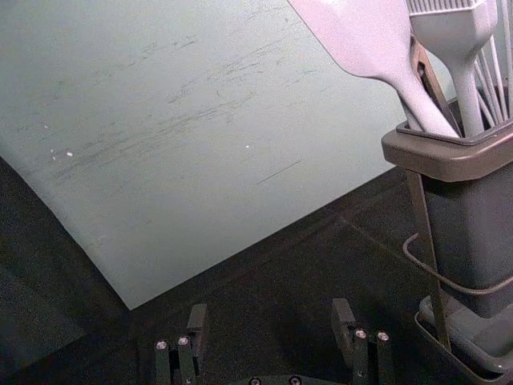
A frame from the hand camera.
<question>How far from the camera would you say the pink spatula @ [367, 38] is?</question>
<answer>14.4 centimetres</answer>
